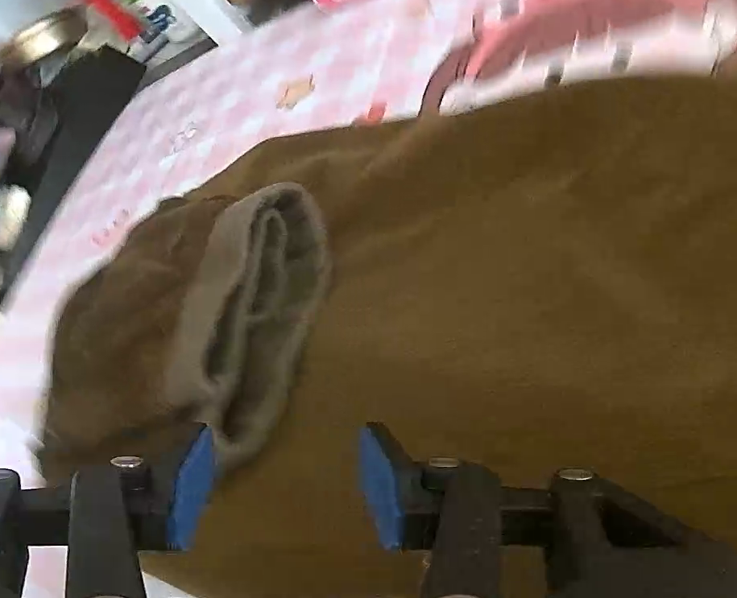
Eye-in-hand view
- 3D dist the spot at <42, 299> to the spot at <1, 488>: 49.0 centimetres
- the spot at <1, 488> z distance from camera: 7.6 centimetres
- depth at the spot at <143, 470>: 9.3 centimetres
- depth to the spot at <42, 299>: 49.9 centimetres
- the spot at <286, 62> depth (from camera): 46.6 centimetres
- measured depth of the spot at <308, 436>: 22.4 centimetres
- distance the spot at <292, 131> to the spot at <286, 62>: 10.9 centimetres
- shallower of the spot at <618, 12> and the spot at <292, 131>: the spot at <618, 12>
